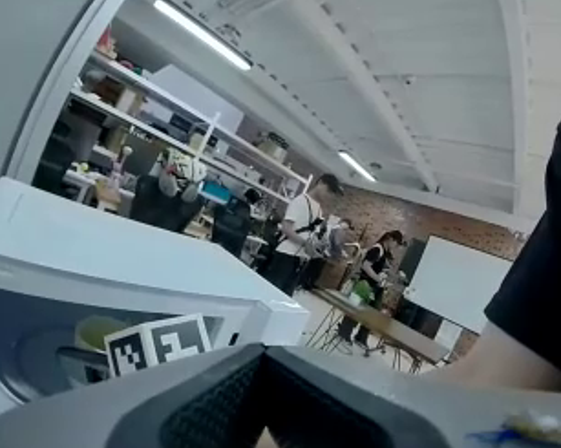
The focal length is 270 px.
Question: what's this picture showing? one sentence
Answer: A tilted wrist-camera view of a busy workshop with people working in the background and a white appliance-like box and marker cube close to the gripper.

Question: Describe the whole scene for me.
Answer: The view is tilted, showing a workshop-like room with a white ceiling, strip lights and cluttered shelves along the left. A few people stand further back near a long wooden table, with a brick wall behind them. Up close there's a white appliance-like box, a cube with black and white markers, and the dark gripper at the bottom edge.

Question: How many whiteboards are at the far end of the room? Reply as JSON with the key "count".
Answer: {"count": 1}

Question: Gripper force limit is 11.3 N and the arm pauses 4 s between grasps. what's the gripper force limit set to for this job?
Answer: The gripper force limit is 11.3 N.

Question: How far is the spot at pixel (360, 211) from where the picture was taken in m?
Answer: 5.52 m

